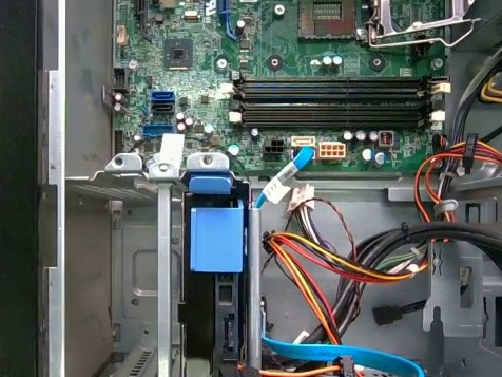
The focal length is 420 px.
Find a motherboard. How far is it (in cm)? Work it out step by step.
Location: (251, 61)
Edge pixels: (114, 70), (445, 70)
Size in the image = 445 - 114 = 331 px
Actual size ~ 24.4 cm
Distance = focal length * actual size / size in the image = 420 * 24.4 / 331 = 31.0 cm
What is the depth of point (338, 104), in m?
0.304
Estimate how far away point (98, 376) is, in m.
0.270
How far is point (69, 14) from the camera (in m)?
0.234
